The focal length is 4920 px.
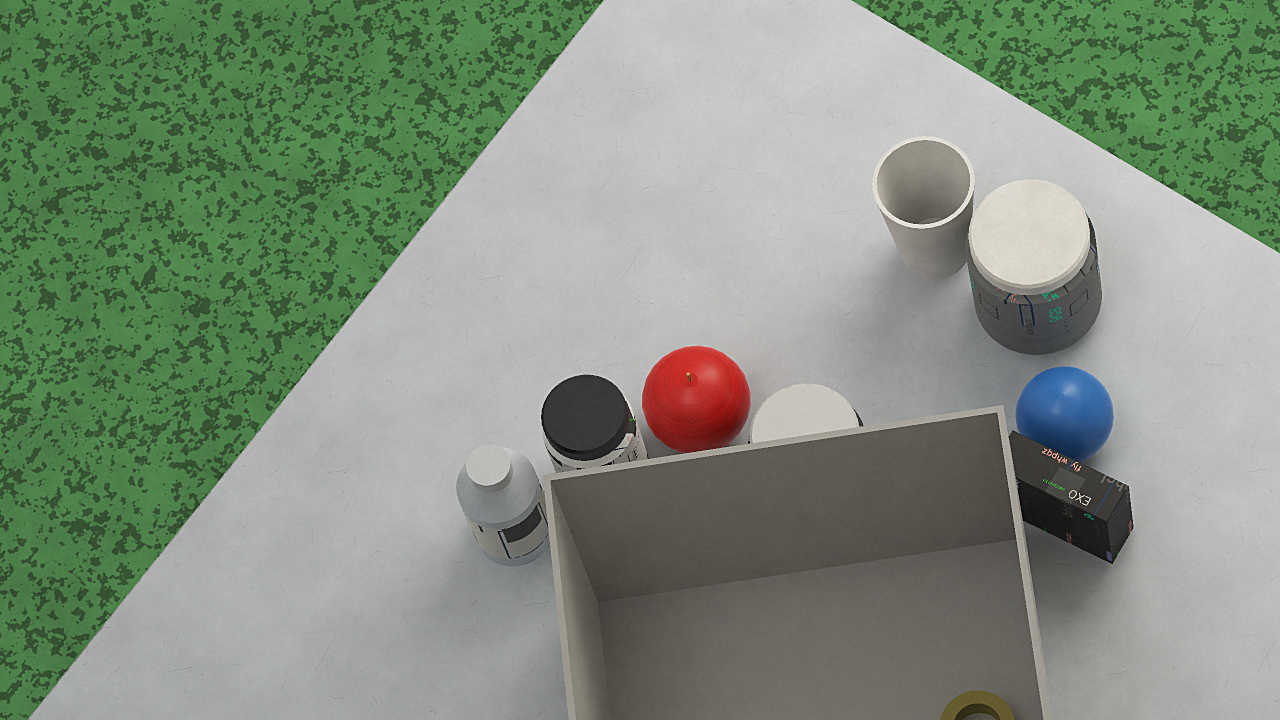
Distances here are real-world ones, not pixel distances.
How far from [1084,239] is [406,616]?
53.3 centimetres

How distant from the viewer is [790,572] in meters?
3.359

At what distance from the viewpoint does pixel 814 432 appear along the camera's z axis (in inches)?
128.83

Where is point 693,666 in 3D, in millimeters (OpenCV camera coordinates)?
(36, 208, 3342)

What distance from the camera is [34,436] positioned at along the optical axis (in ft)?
13.646

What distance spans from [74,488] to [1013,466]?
1159 millimetres

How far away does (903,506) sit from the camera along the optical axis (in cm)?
327.5

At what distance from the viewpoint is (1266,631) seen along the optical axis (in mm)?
3300

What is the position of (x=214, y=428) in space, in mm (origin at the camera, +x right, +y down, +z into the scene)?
(-358, 58, 4140)

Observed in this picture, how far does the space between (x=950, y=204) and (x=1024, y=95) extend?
2.466ft

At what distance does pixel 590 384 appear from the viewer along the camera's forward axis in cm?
331.4

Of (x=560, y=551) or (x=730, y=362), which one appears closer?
(x=560, y=551)

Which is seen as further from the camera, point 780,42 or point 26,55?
point 26,55

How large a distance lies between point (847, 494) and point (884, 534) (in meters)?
0.080

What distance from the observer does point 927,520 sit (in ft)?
10.831

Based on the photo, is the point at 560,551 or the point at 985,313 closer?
the point at 560,551

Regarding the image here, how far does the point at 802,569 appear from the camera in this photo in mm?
3356
